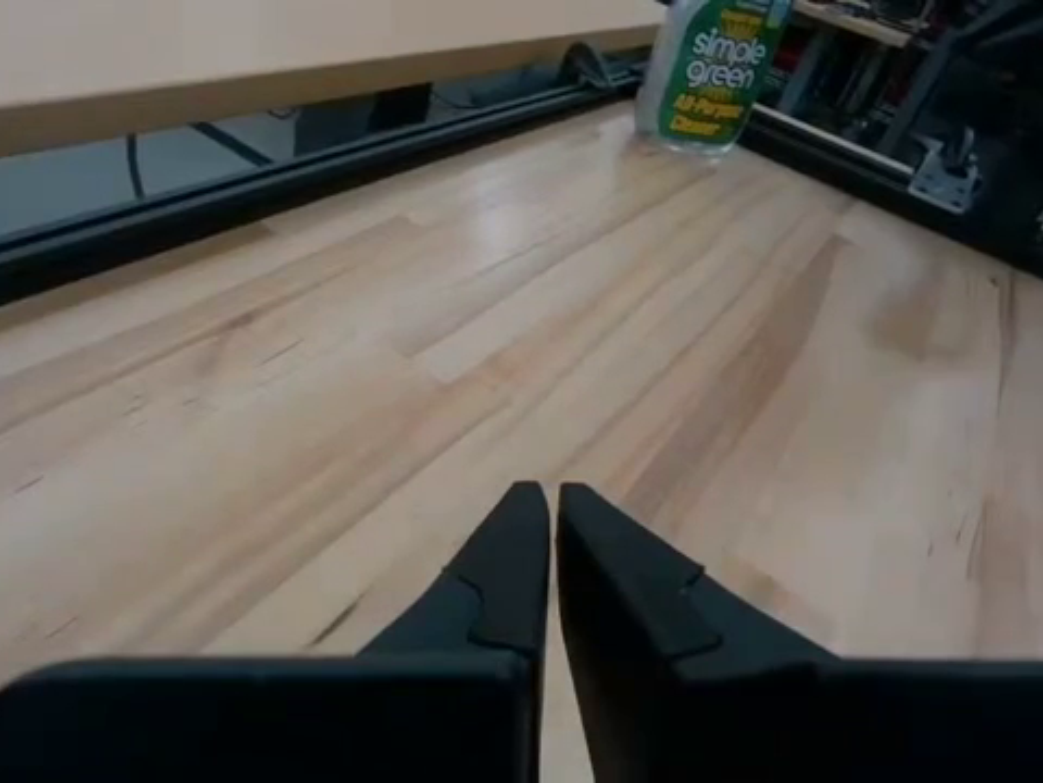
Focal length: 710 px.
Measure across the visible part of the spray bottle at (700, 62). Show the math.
Real span ≈ 10.2 cm
Edges: (654, 46), (760, 84)
Span in the image = √((760 - 654)² + (84 - 46)²) = 113 px
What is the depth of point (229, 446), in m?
0.269
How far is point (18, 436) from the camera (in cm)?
25.2
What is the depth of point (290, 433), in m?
0.282
